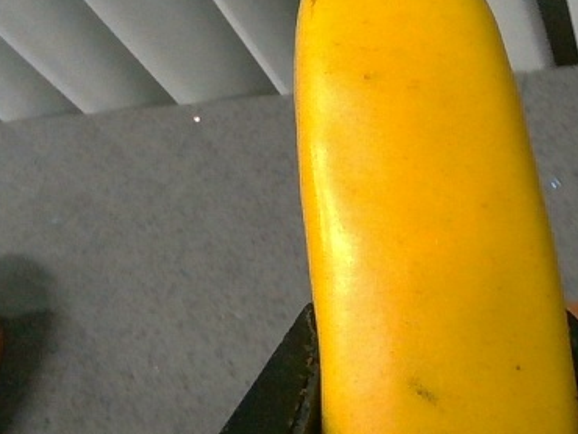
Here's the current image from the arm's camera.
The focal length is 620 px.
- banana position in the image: column 419, row 184
